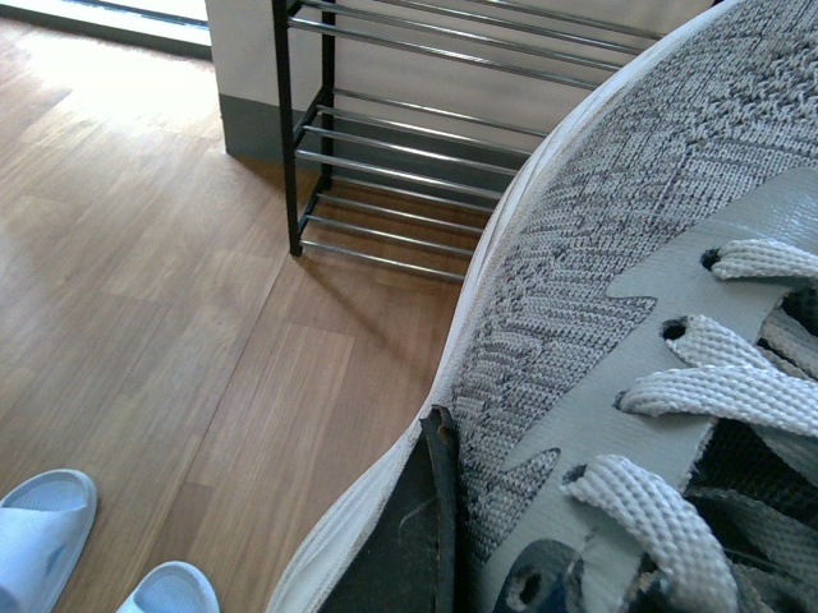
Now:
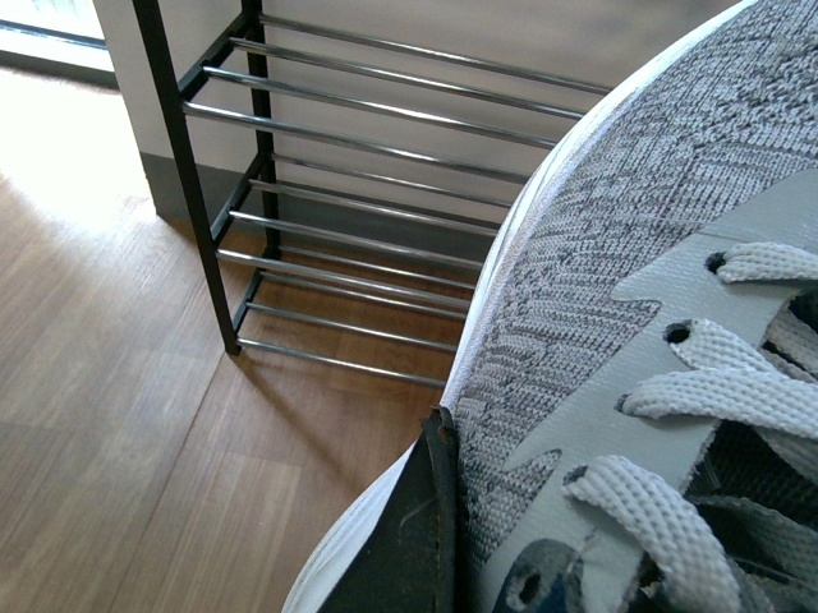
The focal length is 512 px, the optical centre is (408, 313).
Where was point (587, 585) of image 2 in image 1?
on the gripper
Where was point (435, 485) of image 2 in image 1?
on the gripper
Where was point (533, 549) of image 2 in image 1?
on the gripper
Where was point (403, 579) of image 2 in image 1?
on the gripper
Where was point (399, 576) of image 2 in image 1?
on the gripper
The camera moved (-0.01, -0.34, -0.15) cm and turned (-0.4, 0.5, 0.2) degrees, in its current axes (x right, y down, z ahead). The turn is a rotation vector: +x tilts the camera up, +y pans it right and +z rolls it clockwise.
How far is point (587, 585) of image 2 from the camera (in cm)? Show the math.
In image 1: it moves with the camera, so can't triangulate
Depth ≈ 5.8 cm
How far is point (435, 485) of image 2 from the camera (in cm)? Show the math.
In image 1: it moves with the camera, so can't triangulate
Depth ≈ 7.4 cm
